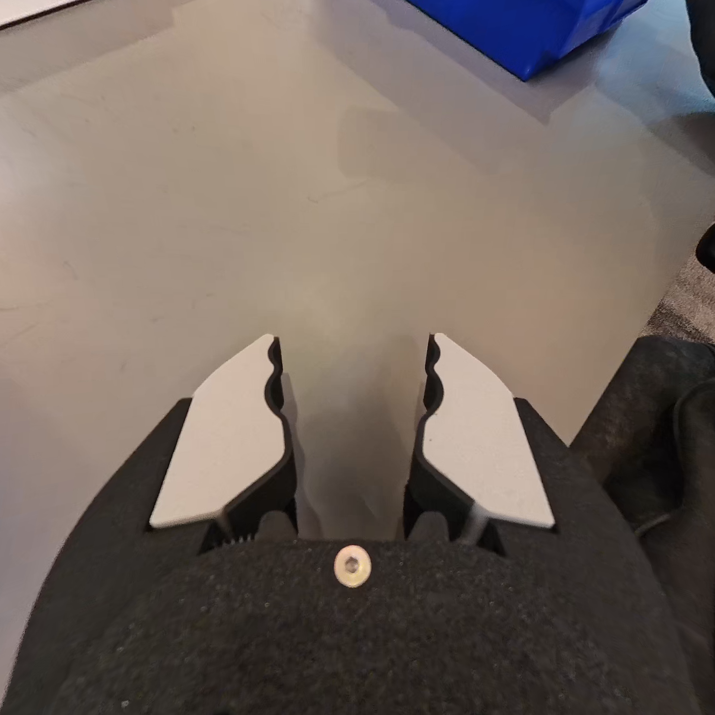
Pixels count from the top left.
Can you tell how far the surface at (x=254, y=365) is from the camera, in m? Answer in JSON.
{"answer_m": 0.102}

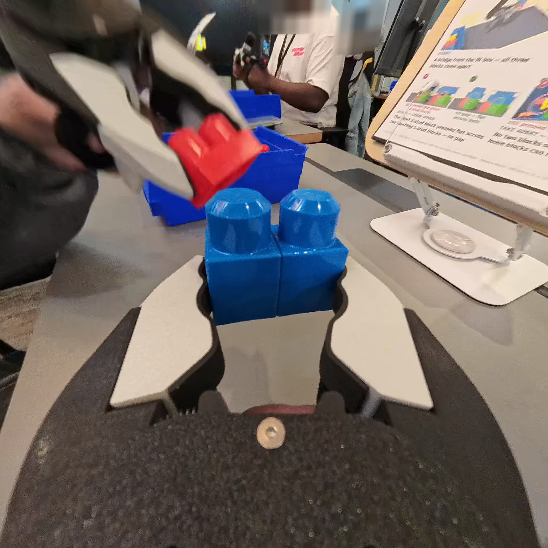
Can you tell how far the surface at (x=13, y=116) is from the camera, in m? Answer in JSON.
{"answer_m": 0.165}

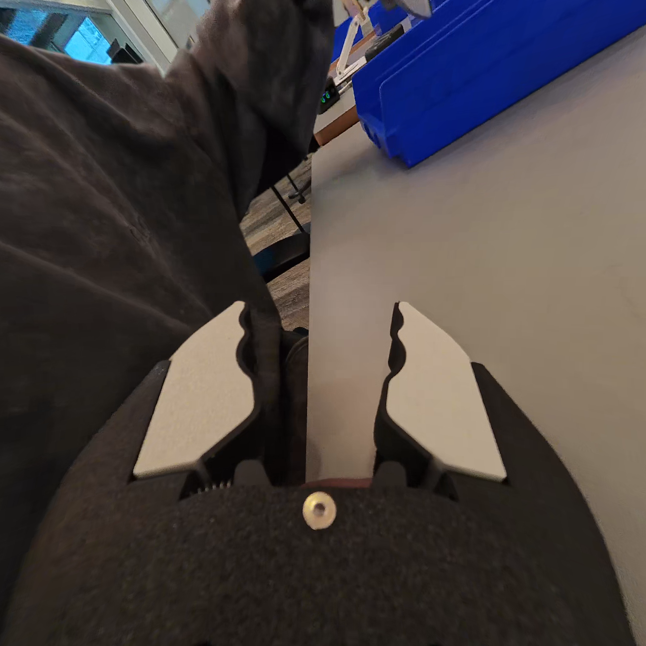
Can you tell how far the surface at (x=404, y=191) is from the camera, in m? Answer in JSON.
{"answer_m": 0.337}

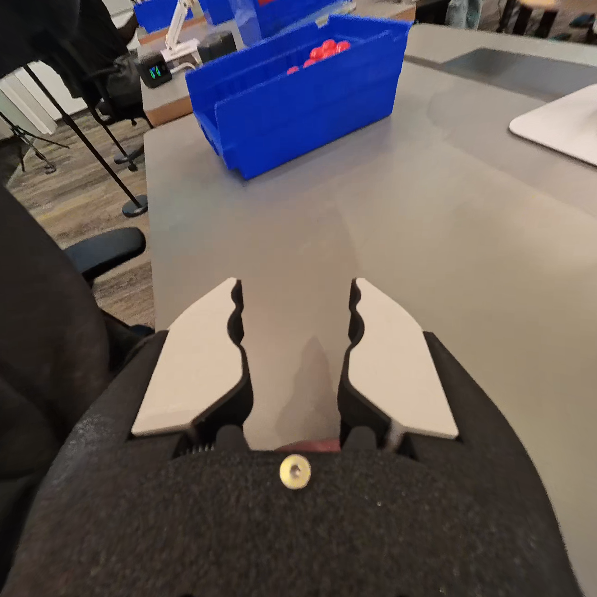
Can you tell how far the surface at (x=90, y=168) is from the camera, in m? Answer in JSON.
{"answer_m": 2.522}

